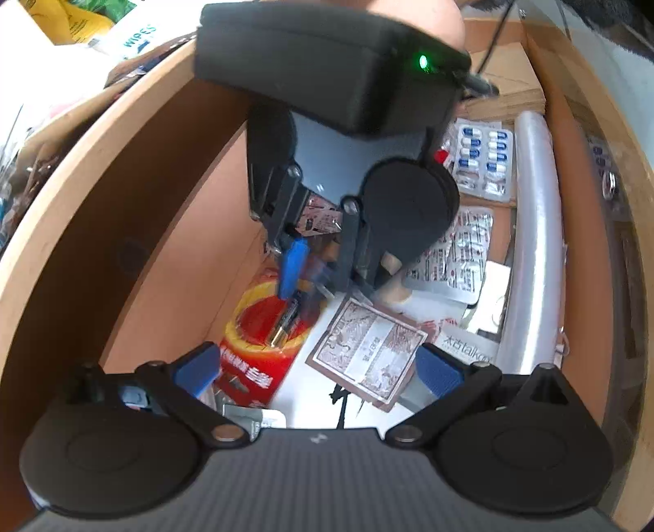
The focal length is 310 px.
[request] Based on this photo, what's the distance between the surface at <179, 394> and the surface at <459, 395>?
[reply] 7.7 cm
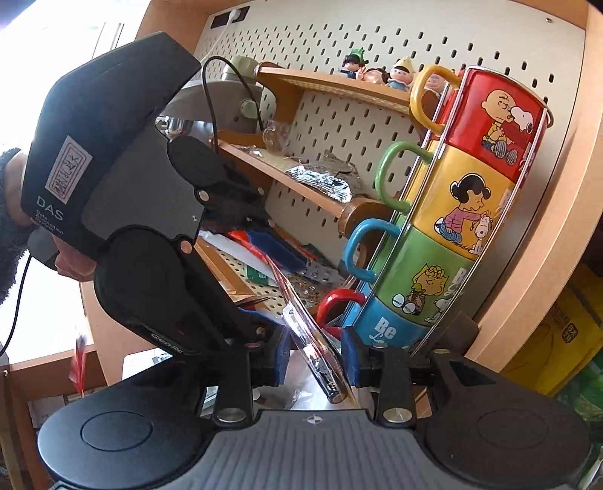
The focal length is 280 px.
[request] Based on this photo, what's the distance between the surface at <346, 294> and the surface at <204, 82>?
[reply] 39.4 cm
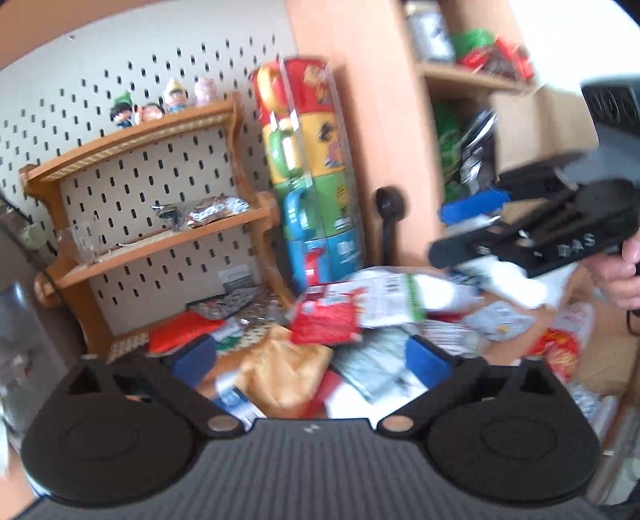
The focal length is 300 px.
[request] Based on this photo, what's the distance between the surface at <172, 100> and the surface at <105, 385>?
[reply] 37.2 cm
